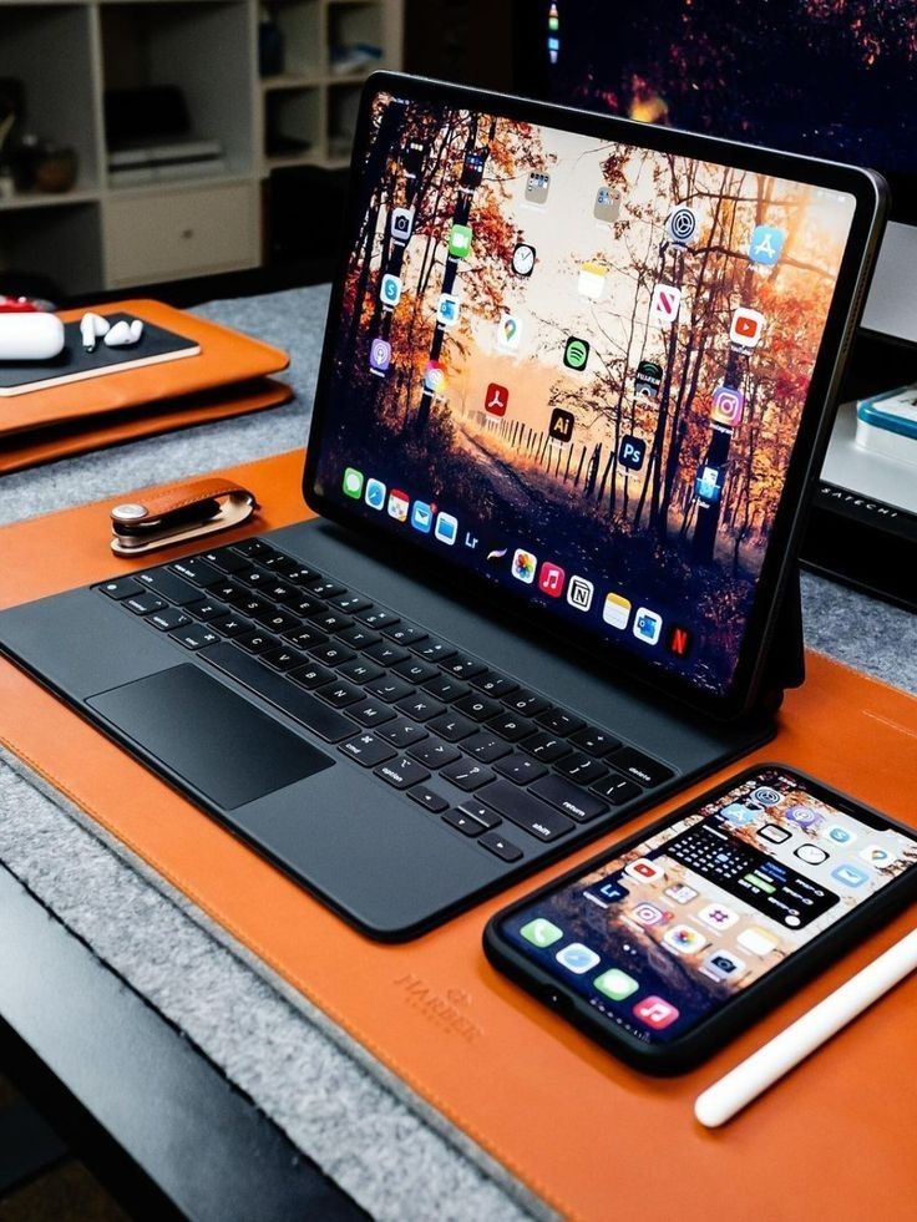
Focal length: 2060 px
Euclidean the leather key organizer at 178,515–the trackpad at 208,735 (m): 0.177
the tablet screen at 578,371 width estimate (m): 0.267
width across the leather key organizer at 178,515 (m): 0.026
